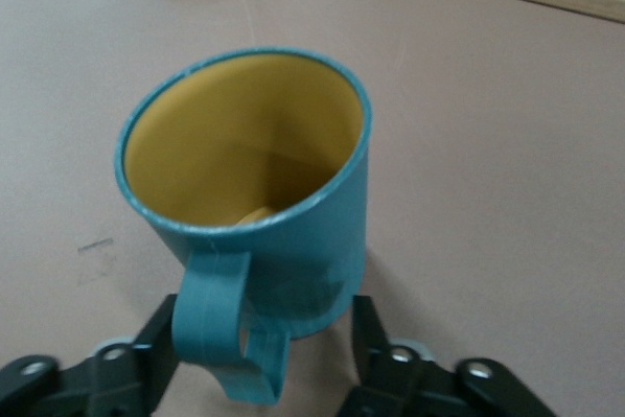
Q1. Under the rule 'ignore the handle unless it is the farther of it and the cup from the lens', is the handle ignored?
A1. yes

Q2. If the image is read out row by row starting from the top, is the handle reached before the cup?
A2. no

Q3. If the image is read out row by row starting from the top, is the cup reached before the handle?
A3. yes

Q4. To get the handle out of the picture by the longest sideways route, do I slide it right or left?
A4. right

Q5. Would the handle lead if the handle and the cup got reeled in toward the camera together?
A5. yes

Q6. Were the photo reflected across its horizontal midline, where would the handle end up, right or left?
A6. left

